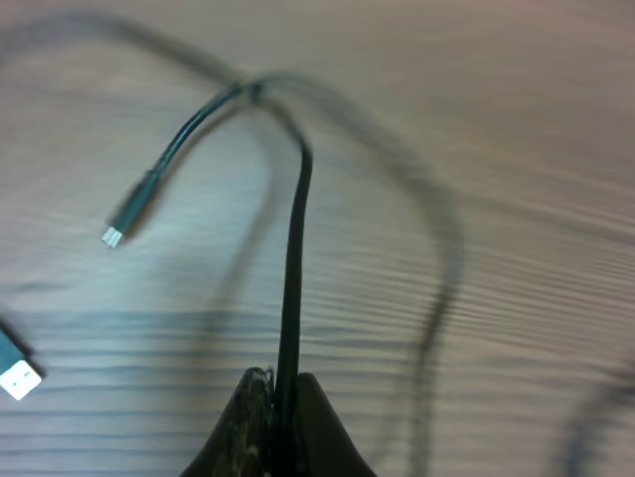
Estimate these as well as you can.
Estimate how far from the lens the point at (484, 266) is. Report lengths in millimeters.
Roughly 248 mm

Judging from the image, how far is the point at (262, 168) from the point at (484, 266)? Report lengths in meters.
Roughly 0.136 m

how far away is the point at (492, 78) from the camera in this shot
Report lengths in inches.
Roughly 10.4 in

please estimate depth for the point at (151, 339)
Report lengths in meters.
Roughly 0.195 m

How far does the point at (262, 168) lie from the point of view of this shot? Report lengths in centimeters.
Roughly 21.8 cm

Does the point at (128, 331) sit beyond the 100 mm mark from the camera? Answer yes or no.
Yes

